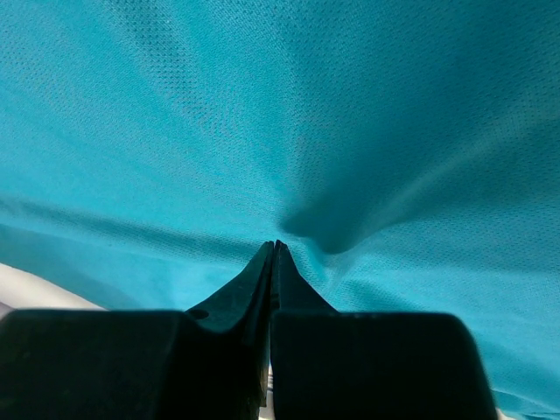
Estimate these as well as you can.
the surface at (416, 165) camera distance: 9.6 centimetres
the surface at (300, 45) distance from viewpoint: 7.8 centimetres
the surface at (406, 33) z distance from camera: 7.1 centimetres
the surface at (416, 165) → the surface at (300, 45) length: 4.5 centimetres
